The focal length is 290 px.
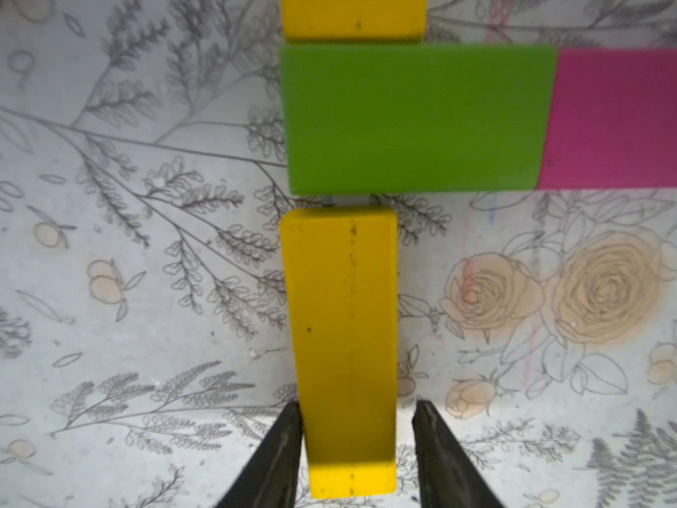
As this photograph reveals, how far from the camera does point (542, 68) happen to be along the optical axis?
0.061 metres

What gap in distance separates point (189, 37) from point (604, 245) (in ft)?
0.429

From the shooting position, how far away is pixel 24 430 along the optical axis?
10.9 cm

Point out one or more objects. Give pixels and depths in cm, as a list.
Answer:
- magenta block [658,119]: 6.3 cm
- green block [415,119]: 6.4 cm

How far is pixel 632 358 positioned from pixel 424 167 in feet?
0.353

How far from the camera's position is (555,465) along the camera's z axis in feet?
0.371

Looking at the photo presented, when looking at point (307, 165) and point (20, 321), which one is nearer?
point (307, 165)

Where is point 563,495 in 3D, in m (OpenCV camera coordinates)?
(0.098, 0.098, 0.118)

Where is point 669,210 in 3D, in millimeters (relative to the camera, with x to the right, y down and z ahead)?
(103, -13, 82)

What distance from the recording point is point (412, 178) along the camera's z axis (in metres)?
0.068

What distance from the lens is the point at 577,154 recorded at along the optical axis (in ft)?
0.215

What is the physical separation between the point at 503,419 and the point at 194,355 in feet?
0.376

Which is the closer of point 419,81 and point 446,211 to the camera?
point 419,81

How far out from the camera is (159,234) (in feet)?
0.288

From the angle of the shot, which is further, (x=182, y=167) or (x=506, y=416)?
(x=506, y=416)

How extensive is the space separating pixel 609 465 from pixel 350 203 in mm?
150

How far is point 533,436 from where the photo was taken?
0.357 ft

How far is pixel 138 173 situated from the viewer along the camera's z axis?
0.083 meters
